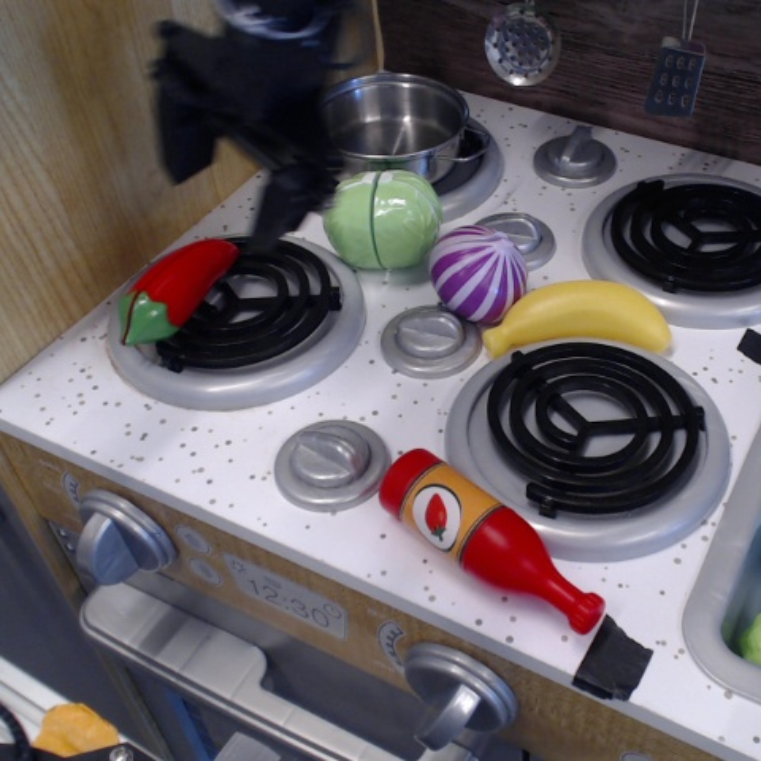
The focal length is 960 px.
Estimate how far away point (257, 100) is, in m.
0.39
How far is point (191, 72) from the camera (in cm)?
41.7
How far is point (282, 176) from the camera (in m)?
0.41
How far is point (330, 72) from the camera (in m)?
0.42
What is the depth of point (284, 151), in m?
0.42
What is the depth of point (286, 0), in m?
0.35
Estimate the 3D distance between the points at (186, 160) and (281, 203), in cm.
6.6
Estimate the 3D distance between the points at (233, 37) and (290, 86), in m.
0.03
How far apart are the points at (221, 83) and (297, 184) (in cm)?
5.0
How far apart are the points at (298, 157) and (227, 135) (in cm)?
3.9
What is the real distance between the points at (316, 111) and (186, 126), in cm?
6.2
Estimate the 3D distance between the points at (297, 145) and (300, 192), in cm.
2.3
